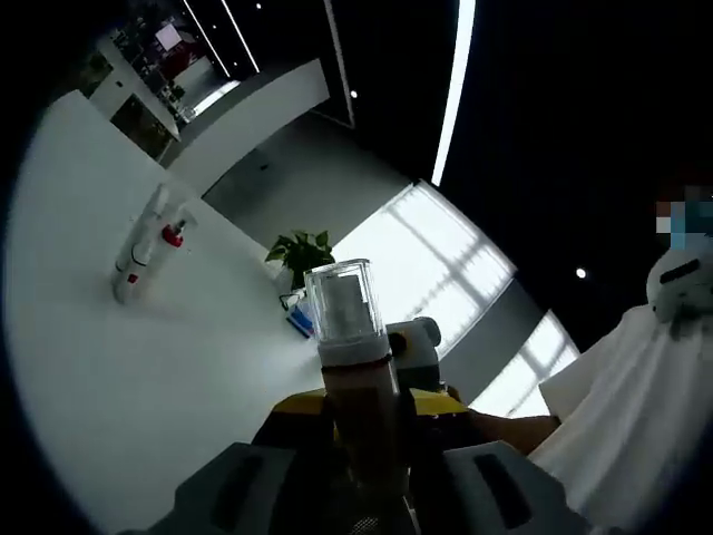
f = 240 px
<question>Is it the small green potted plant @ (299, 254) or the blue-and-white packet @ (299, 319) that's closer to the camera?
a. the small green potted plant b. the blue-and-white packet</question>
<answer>b</answer>
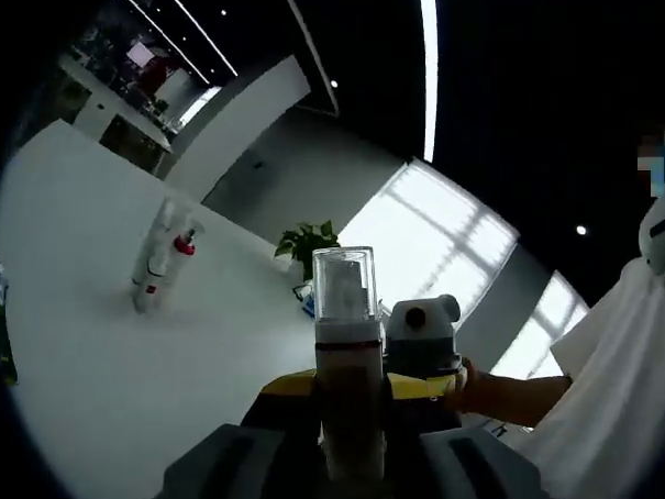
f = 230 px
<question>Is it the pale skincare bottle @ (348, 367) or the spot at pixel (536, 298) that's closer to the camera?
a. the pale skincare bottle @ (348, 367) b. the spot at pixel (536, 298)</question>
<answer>a</answer>
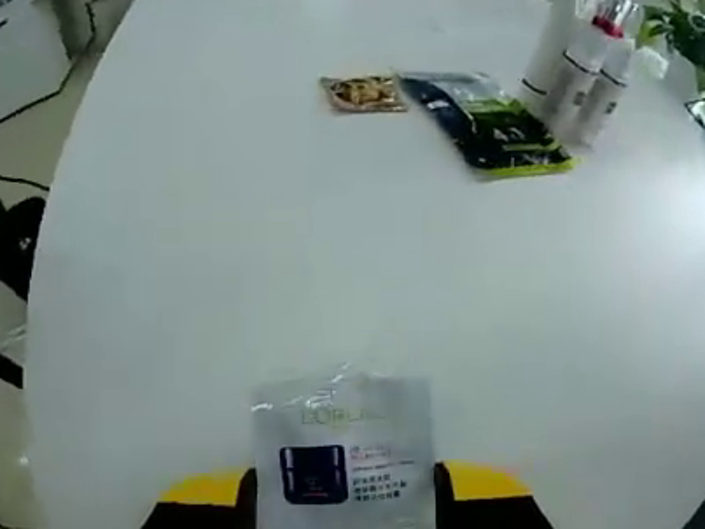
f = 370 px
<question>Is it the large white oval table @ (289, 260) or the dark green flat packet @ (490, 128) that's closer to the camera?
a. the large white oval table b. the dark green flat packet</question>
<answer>a</answer>
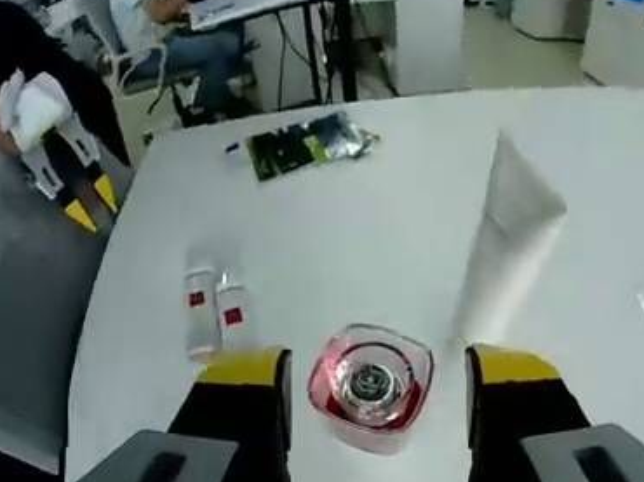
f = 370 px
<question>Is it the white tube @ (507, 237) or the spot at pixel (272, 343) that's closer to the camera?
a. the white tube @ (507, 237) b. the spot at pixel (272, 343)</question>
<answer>a</answer>
